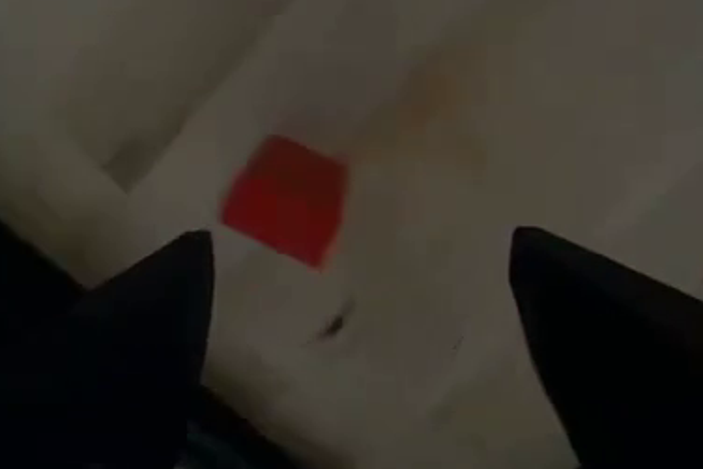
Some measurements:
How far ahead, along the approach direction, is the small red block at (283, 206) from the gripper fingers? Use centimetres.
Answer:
about 5.8 cm
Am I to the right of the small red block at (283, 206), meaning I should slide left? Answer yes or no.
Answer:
yes
